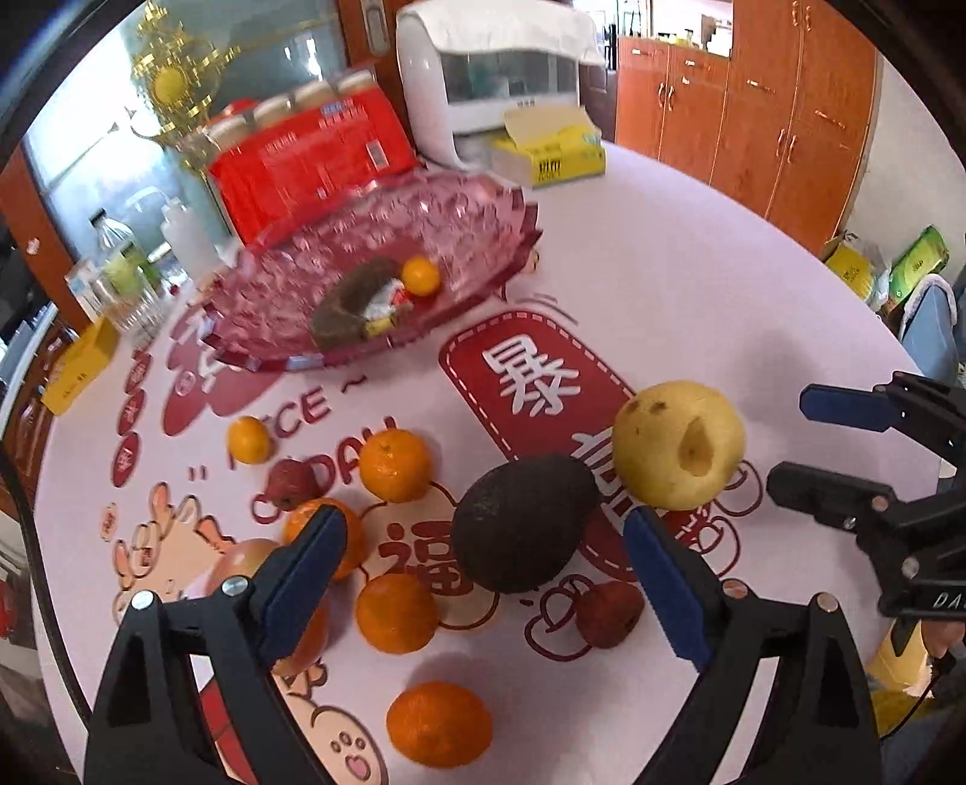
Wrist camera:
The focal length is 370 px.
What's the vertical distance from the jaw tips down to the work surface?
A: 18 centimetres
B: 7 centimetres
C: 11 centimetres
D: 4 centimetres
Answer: B
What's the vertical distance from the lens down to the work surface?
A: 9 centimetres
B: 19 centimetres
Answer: B
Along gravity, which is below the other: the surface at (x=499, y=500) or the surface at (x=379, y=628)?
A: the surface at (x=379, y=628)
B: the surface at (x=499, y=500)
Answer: A
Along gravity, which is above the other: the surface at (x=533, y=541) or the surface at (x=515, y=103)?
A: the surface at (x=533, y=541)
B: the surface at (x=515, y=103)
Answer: B
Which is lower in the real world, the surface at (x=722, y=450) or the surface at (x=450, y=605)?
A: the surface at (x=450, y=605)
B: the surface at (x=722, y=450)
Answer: A
